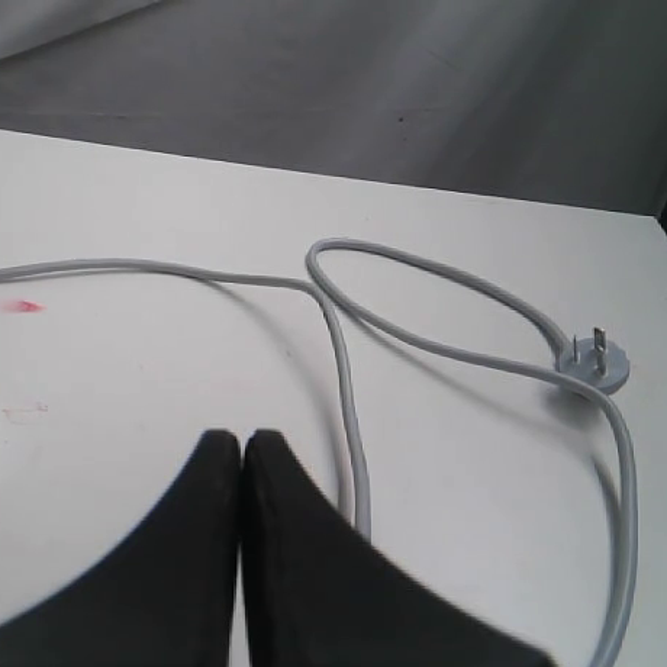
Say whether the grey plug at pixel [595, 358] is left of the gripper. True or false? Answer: False
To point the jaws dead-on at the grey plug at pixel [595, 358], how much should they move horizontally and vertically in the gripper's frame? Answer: 21.7 centimeters to the right, 9.8 centimeters down
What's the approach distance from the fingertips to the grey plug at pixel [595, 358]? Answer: ~28.7 centimeters
